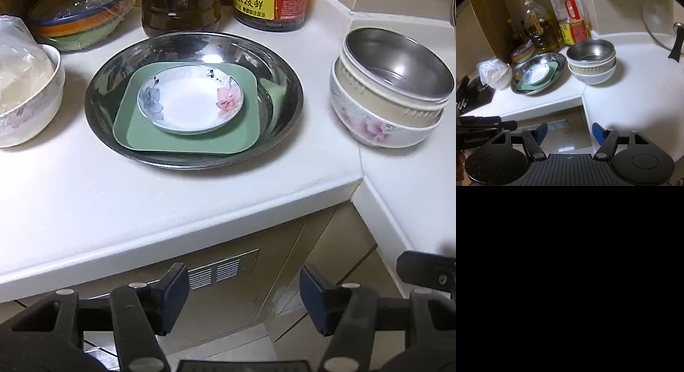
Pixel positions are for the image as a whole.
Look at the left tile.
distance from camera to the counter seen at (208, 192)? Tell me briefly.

Its depth is about 28.5 centimetres.

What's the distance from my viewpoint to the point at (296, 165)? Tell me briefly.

Roughly 30.6 centimetres from the viewpoint.

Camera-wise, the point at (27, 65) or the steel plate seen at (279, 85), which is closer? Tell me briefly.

The point at (27, 65) is closest.

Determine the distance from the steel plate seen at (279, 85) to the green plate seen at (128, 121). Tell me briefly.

Approximately 15.7 centimetres.

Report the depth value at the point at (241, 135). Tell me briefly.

30.9 centimetres.

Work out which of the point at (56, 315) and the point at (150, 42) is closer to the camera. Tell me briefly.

Should be the point at (56, 315).

